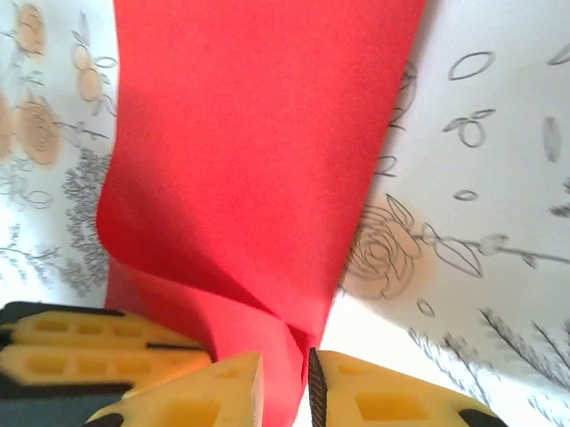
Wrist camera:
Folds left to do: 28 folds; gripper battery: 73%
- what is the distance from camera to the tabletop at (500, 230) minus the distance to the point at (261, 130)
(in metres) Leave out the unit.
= -0.024
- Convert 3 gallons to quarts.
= 12 quarts
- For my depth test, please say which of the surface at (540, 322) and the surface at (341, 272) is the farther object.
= surface at (341, 272)
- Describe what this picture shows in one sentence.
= A close-up from a gripper camera shows yellow gripper fingers by a folded piece of plain material on a light surface printed with flowers and leaves.
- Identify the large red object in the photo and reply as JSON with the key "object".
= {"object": "folded piece of cloth or felt-like material"}
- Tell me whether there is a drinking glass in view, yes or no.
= No, there isn't one.
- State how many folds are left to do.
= 28 folds
